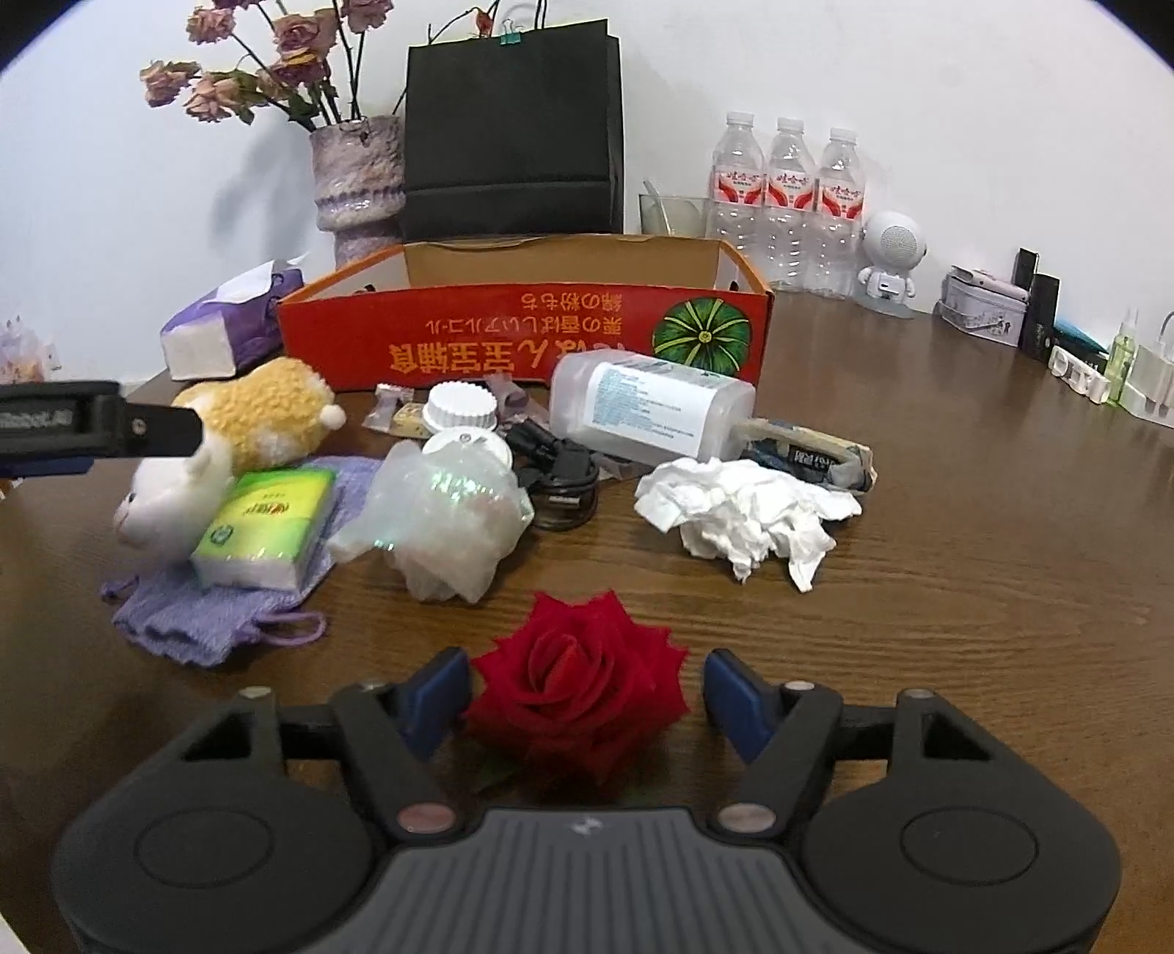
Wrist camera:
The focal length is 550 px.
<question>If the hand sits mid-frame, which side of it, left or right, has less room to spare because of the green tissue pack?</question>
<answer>Left.</answer>
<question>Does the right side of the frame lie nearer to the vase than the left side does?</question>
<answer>No.</answer>
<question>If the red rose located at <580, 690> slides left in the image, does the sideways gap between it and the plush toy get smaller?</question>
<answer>Yes.</answer>
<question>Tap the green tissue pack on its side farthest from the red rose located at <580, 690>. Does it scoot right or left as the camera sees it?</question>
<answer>Right.</answer>
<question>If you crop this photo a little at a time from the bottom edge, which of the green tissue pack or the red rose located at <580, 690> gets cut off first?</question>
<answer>The red rose.</answer>
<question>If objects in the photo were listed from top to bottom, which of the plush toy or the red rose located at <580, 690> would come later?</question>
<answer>The red rose.</answer>
